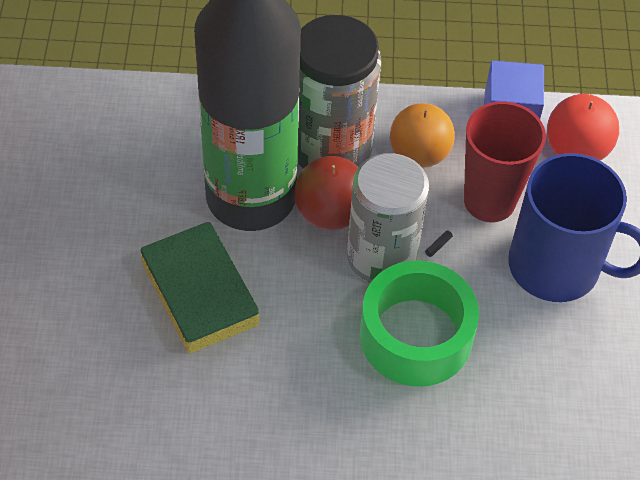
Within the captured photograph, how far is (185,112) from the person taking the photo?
4.417 ft

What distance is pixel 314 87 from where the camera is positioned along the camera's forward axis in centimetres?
119.6

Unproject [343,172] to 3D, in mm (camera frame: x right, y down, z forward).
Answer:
(22, -62, 1231)

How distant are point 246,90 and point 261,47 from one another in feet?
0.145

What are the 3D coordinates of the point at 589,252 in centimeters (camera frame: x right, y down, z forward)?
(23.6, 1.1, 116.9)

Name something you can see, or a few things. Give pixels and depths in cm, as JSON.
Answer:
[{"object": "sponge", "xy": [199, 287], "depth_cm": 120.1}, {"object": "mug", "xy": [575, 206], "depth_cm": 124.7}]

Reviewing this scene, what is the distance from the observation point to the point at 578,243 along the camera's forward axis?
45.40 inches

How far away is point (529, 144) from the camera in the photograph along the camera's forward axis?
1.241 metres

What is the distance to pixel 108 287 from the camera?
1.229 metres

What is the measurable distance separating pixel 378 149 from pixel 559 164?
0.675ft

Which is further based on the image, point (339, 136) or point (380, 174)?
point (339, 136)

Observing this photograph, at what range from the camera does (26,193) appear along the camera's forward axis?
50.59 inches

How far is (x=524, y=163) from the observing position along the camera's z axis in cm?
119.2

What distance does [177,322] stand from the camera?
1.181 metres

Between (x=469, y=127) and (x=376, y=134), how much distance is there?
151mm

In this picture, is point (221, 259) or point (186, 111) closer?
point (221, 259)

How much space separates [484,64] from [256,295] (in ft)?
4.899

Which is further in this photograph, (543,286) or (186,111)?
(186,111)
